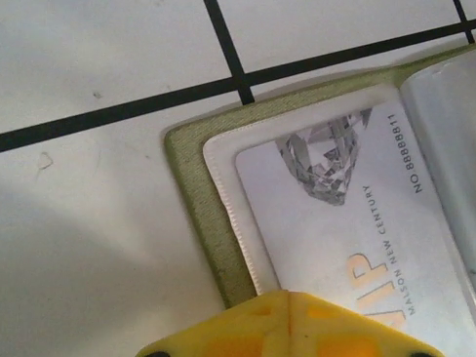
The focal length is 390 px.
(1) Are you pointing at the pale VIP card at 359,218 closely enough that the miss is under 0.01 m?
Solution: no
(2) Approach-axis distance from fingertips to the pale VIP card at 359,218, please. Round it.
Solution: 0.02 m
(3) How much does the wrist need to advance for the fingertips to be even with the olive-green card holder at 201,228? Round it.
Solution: 0.01 m
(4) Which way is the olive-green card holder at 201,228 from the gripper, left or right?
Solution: left
